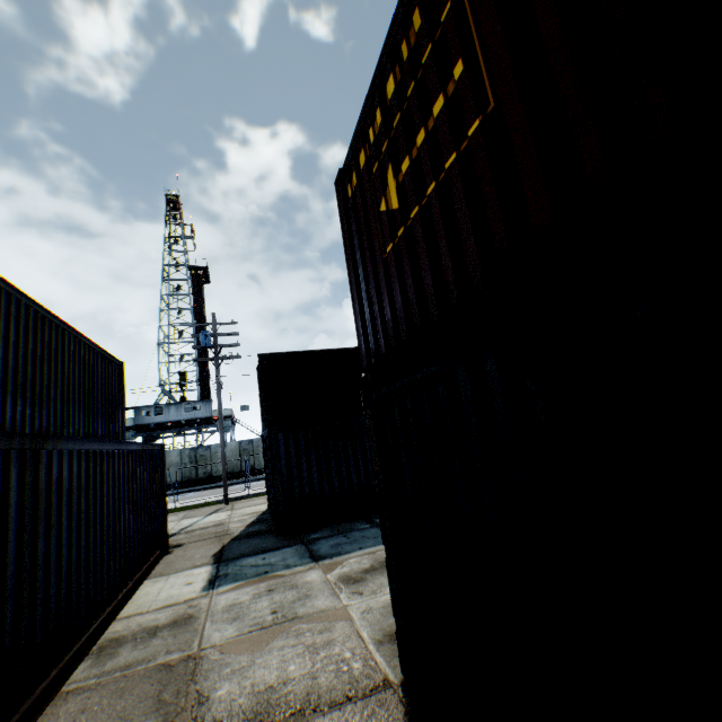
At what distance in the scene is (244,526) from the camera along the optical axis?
12102mm

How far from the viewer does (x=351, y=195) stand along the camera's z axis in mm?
4691

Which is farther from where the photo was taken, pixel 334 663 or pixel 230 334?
pixel 230 334

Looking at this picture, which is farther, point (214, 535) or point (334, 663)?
point (214, 535)

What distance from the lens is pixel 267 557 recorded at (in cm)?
827

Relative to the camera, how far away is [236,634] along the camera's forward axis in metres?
5.01

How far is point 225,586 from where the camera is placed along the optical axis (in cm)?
691

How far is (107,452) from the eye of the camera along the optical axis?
6566 millimetres

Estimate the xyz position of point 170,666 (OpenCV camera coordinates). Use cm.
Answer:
(-236, 378, 447)

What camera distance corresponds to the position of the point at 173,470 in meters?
31.6

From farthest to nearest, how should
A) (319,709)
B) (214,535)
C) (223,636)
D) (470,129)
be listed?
(214,535) > (223,636) > (319,709) > (470,129)

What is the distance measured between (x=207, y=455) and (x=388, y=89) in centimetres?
3433

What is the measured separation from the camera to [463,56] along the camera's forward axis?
2369 millimetres

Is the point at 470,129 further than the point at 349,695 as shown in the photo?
No

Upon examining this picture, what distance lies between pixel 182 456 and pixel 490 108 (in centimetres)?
3563

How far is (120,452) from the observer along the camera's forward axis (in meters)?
7.15

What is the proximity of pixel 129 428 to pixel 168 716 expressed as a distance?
36.9m

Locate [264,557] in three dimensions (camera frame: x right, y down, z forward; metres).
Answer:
(-2.22, 4.53, 8.30)

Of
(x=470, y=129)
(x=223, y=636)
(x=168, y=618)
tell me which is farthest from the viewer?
(x=168, y=618)

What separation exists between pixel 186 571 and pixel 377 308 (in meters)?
7.87

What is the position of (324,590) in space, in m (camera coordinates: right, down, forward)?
(-0.61, 3.84, 6.04)

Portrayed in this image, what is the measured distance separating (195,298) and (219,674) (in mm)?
45408

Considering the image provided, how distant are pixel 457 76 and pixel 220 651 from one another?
258 inches
